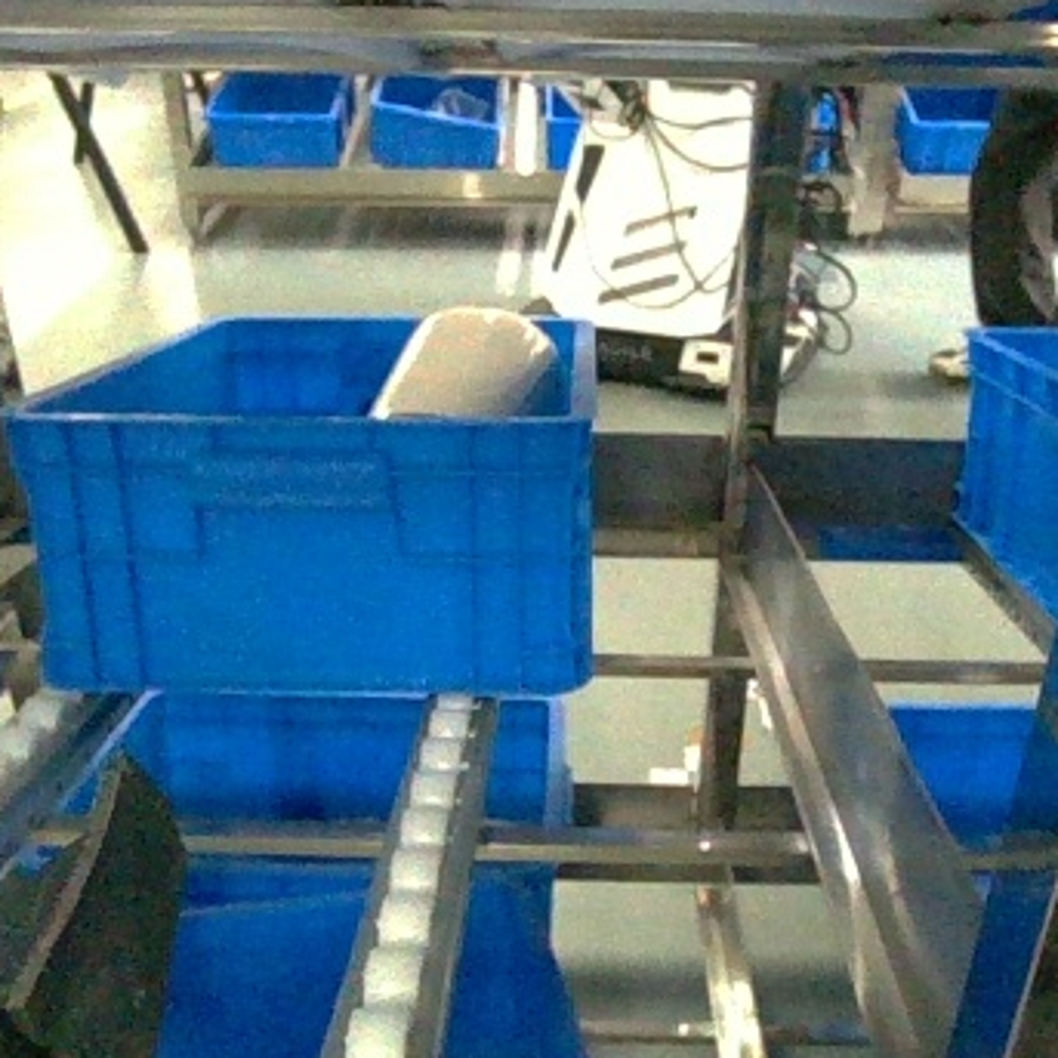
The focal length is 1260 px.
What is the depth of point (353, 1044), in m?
0.465
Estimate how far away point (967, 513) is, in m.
1.040
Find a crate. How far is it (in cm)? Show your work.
Pixel: (245, 538)
Opposite edges: (32, 508), (590, 508)
Apparent size = 590 - 32 = 558 px
Physical size ≈ 30.0 cm
Depth = focal length * physical size / apparent size = 1260 * 30.0 / 558 = 67.7 cm
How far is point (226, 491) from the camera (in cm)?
66.2
